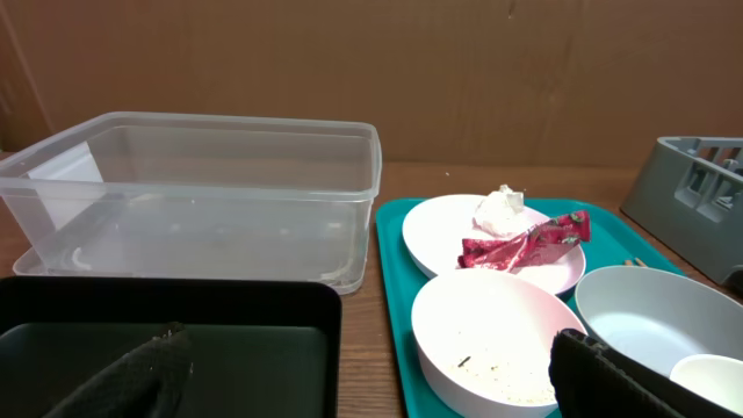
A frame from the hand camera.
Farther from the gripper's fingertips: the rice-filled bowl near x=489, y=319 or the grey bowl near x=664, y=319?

The grey bowl.

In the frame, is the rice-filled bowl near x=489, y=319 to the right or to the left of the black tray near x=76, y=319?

Right.

